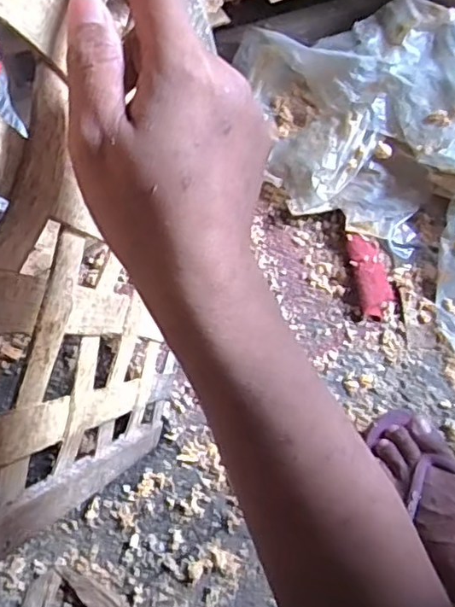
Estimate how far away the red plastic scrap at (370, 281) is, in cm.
72.7
